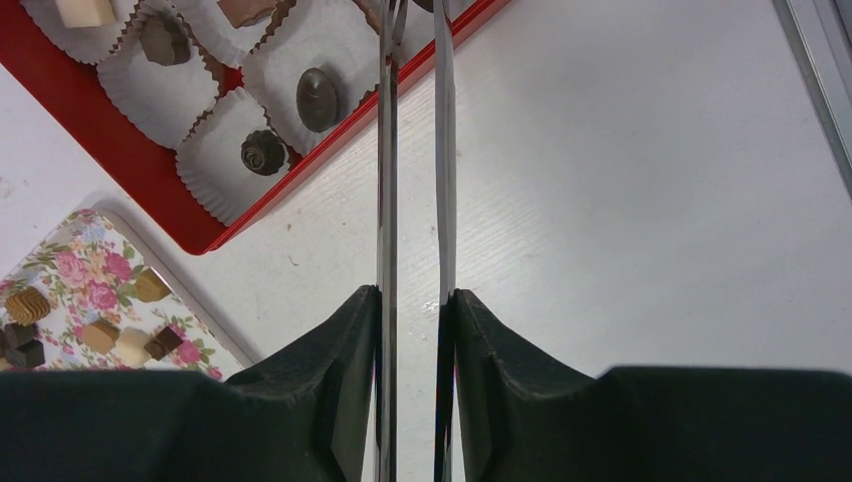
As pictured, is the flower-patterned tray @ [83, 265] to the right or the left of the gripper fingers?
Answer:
Left
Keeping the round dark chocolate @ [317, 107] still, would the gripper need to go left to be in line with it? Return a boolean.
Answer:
True
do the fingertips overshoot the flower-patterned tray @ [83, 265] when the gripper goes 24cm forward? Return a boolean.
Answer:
True
